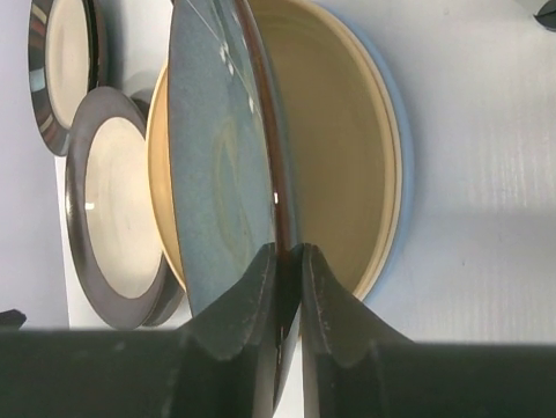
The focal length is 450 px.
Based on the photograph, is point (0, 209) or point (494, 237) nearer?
point (494, 237)

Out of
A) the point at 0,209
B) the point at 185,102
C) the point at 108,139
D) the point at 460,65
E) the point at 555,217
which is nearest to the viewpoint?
the point at 555,217

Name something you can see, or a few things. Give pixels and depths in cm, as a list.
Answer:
- tan plate (336, 145): 23.8 cm

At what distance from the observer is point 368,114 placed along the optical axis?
0.694 feet

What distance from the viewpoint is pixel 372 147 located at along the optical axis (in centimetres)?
21.4

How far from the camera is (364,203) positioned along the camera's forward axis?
22.6cm

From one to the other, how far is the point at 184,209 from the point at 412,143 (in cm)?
12.8

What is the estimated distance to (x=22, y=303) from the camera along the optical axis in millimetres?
693

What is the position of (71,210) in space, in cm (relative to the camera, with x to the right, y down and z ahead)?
(-22.6, 0.1, 49.9)

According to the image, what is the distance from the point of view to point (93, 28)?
44.2cm

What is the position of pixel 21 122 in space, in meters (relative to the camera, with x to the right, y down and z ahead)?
(-0.397, -0.134, 0.704)

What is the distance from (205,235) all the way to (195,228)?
0.01 m

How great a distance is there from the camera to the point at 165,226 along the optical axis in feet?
1.07

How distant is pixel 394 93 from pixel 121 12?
14.08 inches

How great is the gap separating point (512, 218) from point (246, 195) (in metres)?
0.12

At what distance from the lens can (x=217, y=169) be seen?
0.21 meters

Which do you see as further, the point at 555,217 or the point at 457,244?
the point at 457,244

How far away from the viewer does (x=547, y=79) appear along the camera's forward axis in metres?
0.18
